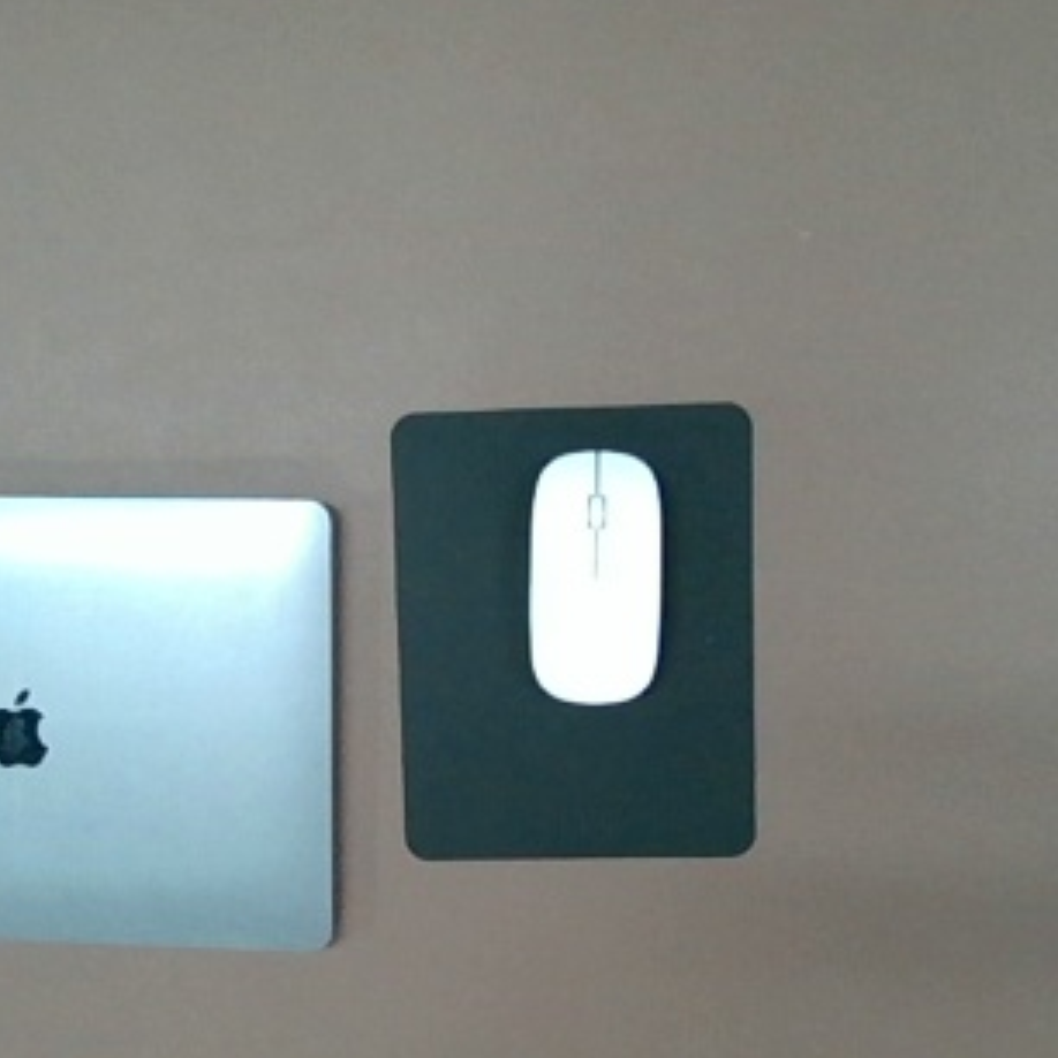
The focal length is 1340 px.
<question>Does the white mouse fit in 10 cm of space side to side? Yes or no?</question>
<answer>yes</answer>
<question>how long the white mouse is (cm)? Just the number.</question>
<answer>11.4</answer>
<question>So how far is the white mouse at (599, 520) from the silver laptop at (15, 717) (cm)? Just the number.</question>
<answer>29.2</answer>
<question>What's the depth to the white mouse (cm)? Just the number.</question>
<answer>60.6</answer>
